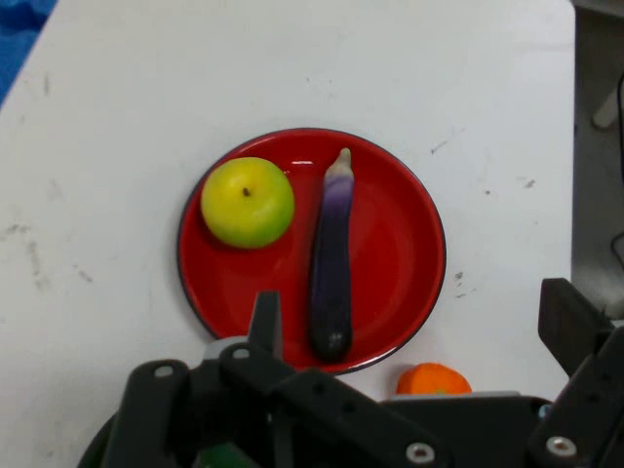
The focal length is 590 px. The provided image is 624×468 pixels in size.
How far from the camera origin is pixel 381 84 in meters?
0.65

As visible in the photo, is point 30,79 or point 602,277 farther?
point 602,277

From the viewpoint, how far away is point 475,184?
60.1cm

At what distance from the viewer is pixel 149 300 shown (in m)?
0.53

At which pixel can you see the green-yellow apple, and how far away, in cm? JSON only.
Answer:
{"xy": [247, 203], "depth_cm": 50.5}

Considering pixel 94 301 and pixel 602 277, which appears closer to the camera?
pixel 94 301

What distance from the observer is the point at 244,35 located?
67.2 centimetres

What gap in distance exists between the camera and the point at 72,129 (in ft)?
1.99

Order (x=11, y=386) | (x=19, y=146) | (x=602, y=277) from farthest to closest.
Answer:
(x=602, y=277), (x=19, y=146), (x=11, y=386)

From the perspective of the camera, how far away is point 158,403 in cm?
11.5

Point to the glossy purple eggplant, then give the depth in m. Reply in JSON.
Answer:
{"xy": [331, 262], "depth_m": 0.508}

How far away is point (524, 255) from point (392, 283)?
135 mm

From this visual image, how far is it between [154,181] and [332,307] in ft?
0.74

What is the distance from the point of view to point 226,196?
0.51 meters

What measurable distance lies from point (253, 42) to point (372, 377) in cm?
39.4

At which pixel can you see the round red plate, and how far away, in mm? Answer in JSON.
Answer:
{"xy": [401, 245], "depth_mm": 560}

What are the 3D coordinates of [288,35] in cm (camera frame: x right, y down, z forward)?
(-2.8, -22.6, 67.6)

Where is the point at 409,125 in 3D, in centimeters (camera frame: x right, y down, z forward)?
(10.3, -11.5, 62.9)

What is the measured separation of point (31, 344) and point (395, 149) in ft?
1.27

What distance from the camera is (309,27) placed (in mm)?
683
